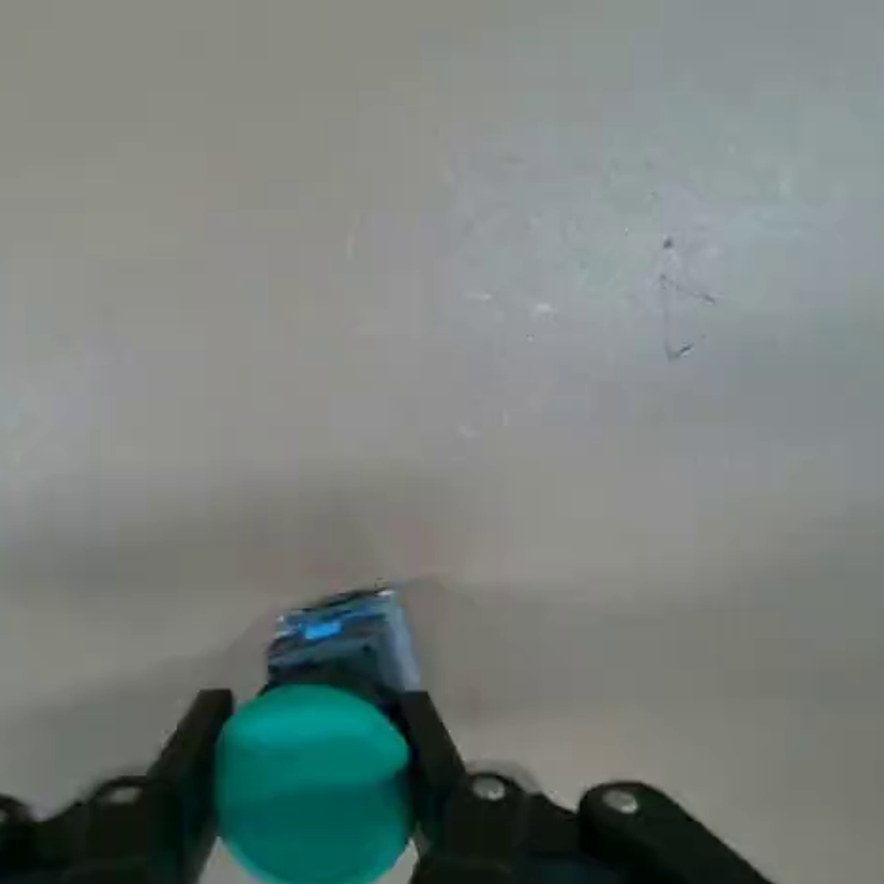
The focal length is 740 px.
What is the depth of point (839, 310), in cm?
19.4
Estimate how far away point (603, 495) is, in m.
0.20
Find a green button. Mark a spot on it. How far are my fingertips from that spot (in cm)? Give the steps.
Where the fingertips would meet: at (321, 717), depth ≈ 15.6 cm
Green button: at (310, 761), depth ≈ 13.3 cm
Forward = object depth − fingertip depth = 13.3 − 15.6 = -2.3 cm
Right of the fingertips ≈ -0.1 cm
Down from the fingertips ≈ 0.0 cm
Straight-line distance = √(forward² + right² + down²) = √((-2.3)² + (-0.1)² + 0.0²) = 2.3 cm
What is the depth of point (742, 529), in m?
0.20
